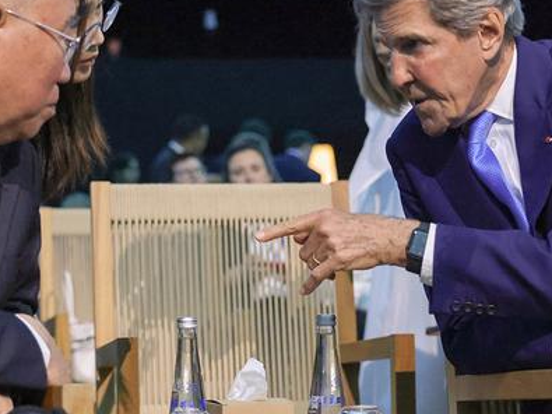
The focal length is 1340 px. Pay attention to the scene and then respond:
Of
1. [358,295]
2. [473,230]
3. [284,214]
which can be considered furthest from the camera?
[358,295]

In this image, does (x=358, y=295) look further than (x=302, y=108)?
No

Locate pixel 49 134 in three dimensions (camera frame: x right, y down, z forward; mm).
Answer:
(-423, -135, 2485)

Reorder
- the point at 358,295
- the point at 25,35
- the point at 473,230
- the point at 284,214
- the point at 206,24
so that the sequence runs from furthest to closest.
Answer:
the point at 206,24 → the point at 358,295 → the point at 284,214 → the point at 473,230 → the point at 25,35

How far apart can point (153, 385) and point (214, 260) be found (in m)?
0.34

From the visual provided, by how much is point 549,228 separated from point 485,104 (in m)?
0.25

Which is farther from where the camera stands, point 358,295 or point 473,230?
point 358,295

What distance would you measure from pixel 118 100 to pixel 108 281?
605cm

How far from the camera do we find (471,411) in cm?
248

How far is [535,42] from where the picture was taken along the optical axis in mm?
2460

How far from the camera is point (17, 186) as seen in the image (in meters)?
2.08

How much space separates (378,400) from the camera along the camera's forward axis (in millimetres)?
3615

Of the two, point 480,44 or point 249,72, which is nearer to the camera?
point 480,44

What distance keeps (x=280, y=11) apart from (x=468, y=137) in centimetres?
690

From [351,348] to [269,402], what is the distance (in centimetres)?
50

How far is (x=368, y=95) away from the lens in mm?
2984

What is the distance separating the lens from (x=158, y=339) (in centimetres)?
327

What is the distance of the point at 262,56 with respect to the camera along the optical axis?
9292 millimetres

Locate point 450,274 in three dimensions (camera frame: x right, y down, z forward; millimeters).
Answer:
(291, 113, 2240)

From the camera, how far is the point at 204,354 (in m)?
3.24

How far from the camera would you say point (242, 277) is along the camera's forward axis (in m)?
3.30

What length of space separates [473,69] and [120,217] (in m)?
1.20

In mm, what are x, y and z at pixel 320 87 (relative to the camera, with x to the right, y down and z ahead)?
(310, -829, 9283)
